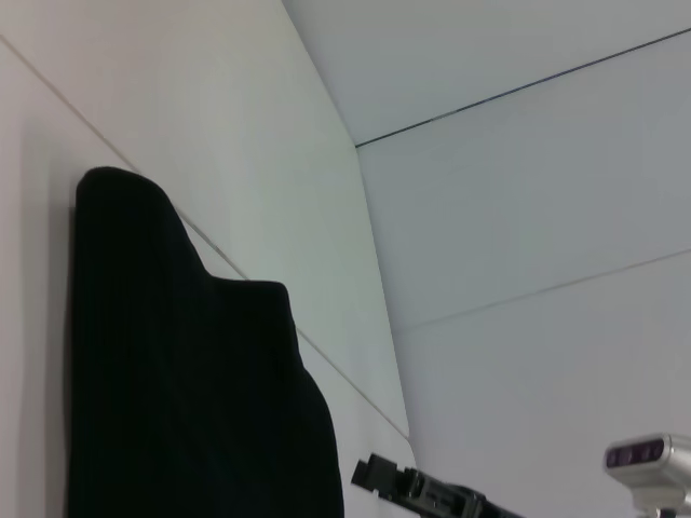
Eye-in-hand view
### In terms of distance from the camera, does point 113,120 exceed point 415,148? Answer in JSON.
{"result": false}

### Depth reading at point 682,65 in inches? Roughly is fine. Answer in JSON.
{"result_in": 41}

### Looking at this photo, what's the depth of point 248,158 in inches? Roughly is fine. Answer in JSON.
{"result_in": 25}

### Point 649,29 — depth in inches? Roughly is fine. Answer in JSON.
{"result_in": 42}

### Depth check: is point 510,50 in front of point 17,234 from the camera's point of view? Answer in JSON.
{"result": false}

